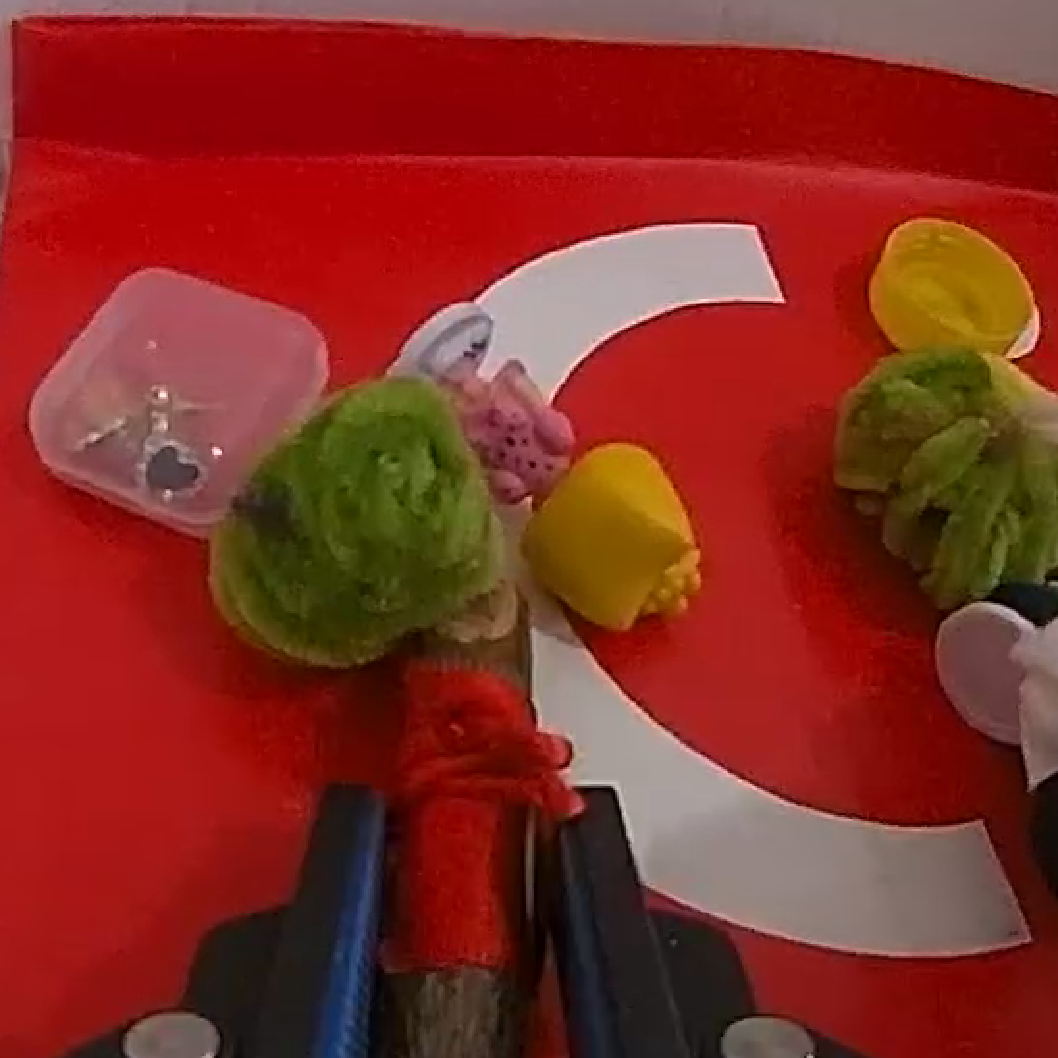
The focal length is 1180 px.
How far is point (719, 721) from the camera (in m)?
0.152
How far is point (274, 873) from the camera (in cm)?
13.0
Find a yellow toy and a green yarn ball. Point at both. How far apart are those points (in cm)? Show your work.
Yellow toy: at (609, 538), depth ≈ 14.7 cm
Green yarn ball: at (363, 530), depth ≈ 12.7 cm
Difference across the image ≈ 2.9 cm
Depth difference = 14.7 − 12.7 = 2.0 cm
Straight-line distance = √(difference across the image² + depth difference²) = √(2.9² + 2.0²) = 3.5 cm
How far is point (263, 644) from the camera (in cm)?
13.6
